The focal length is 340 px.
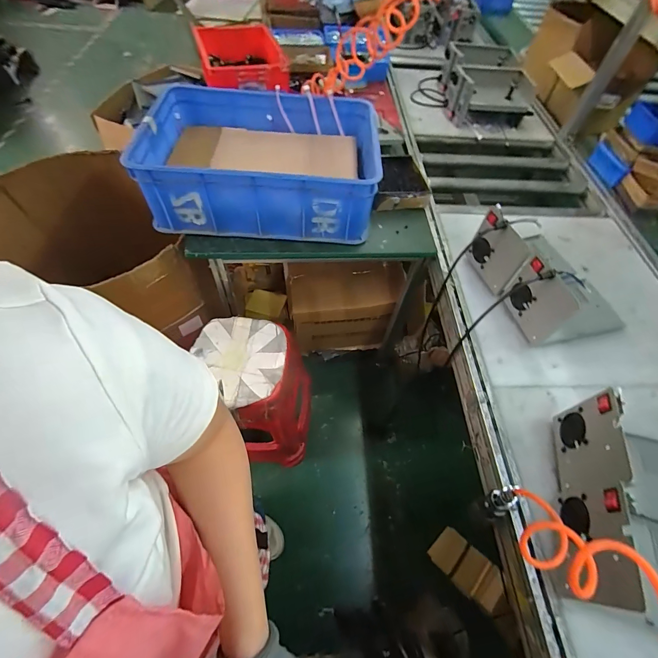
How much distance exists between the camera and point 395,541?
124.8 centimetres

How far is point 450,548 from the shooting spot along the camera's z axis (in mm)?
1187

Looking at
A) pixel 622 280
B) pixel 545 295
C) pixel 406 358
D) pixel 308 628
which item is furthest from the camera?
pixel 406 358

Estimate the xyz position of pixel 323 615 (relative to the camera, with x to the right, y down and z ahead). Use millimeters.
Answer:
(-18, 931, 1094)

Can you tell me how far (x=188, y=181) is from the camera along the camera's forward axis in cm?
78.3

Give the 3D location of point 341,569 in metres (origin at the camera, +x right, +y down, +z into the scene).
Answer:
(0.041, 0.815, 1.143)

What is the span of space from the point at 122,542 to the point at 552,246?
3.851 ft

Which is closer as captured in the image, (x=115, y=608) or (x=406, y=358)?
(x=115, y=608)

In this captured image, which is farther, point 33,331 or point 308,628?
point 308,628

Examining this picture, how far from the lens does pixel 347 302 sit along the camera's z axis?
4.245 feet

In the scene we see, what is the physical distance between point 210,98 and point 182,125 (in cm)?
12.2

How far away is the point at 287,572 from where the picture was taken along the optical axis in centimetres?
117.3

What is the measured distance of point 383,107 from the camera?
139.4 centimetres

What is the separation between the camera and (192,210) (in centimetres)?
86.8

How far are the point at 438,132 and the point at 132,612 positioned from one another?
159.1cm

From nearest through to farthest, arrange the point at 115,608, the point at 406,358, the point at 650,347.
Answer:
1. the point at 115,608
2. the point at 650,347
3. the point at 406,358

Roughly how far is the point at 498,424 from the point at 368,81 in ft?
4.925

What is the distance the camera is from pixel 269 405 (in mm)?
939

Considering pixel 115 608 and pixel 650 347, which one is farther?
pixel 650 347

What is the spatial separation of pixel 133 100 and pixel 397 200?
5.314ft

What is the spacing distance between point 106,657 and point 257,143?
3.782 ft

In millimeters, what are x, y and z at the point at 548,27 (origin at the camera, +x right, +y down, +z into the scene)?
(971, -1333, 1487)

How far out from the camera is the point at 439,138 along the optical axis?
1.361 m
